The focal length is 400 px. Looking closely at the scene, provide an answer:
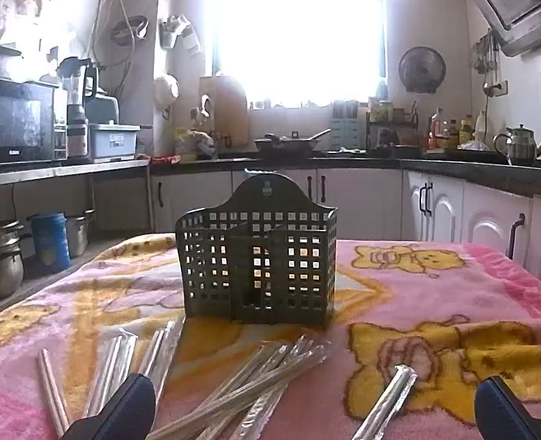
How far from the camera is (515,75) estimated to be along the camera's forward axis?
62.25 inches

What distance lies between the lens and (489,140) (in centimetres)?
182.4

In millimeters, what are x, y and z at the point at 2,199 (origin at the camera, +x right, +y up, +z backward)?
(-1102, 121, -1348)

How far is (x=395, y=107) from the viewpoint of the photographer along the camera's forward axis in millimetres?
2222

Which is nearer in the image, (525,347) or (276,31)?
(525,347)

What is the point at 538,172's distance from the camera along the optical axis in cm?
55.8

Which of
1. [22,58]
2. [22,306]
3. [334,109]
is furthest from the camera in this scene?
[334,109]

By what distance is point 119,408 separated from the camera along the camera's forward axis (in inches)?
3.39

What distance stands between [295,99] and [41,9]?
5.312ft

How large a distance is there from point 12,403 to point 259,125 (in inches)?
90.73

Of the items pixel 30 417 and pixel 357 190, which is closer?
pixel 30 417

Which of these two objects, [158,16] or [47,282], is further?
[158,16]

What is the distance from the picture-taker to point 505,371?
28.6 centimetres

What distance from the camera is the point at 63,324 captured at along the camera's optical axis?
1.442 ft

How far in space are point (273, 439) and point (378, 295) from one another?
0.30 metres

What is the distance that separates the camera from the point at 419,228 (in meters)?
1.53

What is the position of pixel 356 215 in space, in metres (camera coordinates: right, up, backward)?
(0.411, 0.025, -1.865)

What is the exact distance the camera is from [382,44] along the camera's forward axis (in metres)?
2.31

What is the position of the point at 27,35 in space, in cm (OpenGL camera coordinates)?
(-110.7, 86.1, -138.5)

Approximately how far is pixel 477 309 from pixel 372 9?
8.063 feet

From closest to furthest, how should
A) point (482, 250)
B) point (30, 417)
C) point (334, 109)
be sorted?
1. point (30, 417)
2. point (482, 250)
3. point (334, 109)

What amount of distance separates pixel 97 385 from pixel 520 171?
2.418 ft

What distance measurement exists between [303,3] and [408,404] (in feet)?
8.74
